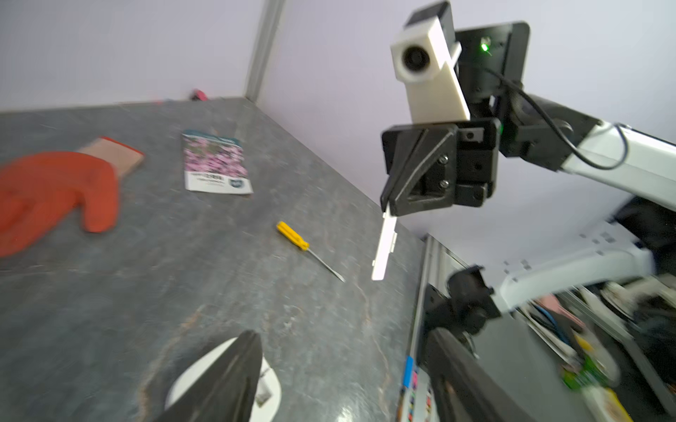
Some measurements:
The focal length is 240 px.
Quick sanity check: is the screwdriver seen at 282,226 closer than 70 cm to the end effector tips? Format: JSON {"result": true}
